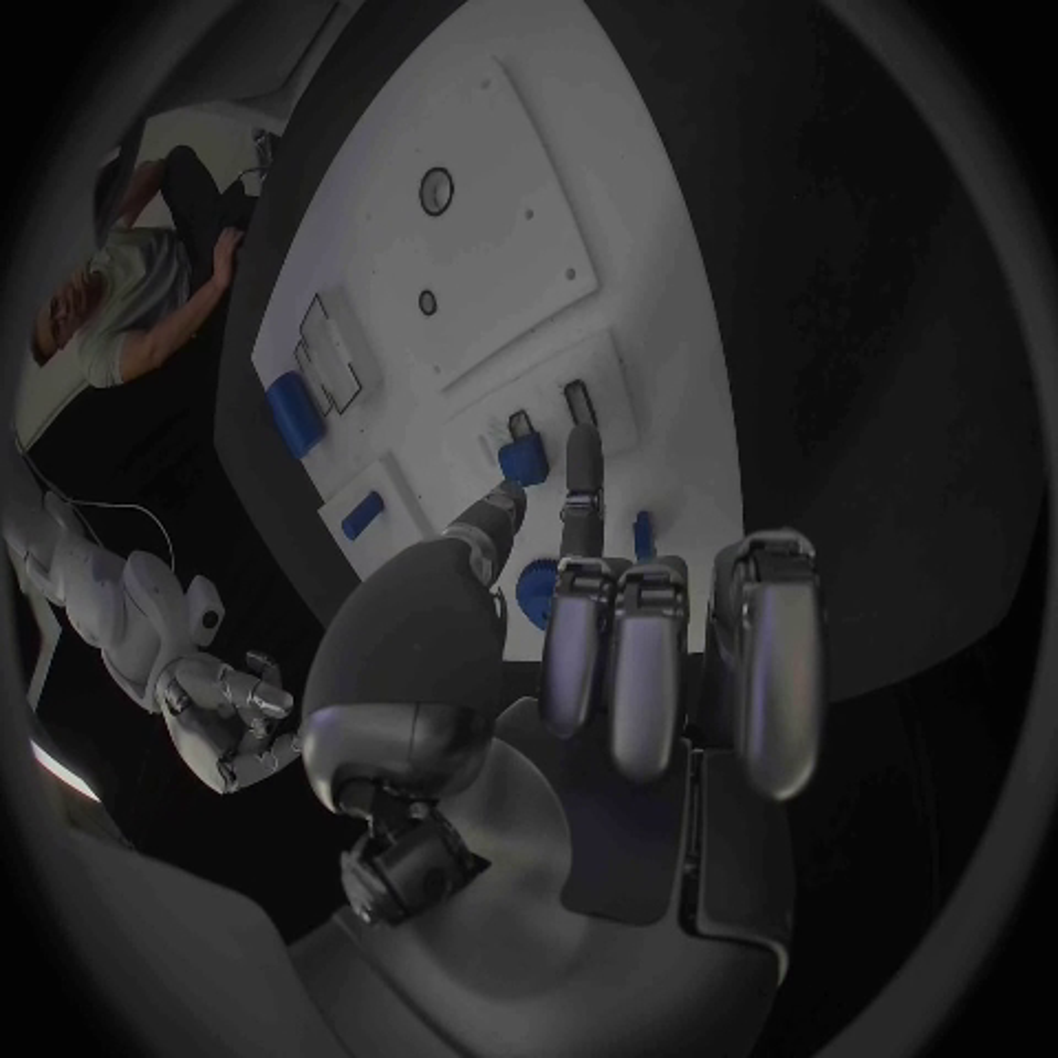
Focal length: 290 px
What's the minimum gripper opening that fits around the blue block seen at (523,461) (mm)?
Just about 26 millimetres.
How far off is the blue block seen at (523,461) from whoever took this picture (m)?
I'd estimate 0.162 metres.
